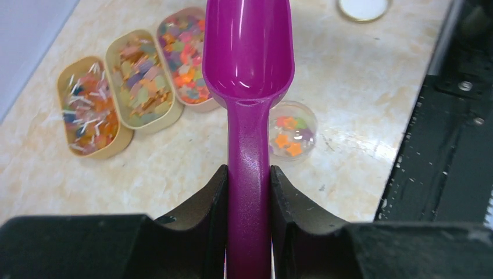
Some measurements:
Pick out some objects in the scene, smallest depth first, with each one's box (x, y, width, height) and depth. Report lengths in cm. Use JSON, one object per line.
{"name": "orange star candy", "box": [286, 143, 17, 13], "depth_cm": 38.5}
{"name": "orange star candy", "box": [275, 134, 15, 14], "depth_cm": 39.2}
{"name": "clear plastic bowl", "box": [269, 101, 48, 64], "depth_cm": 39.7}
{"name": "orange star candy", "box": [162, 33, 14, 12], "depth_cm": 44.6}

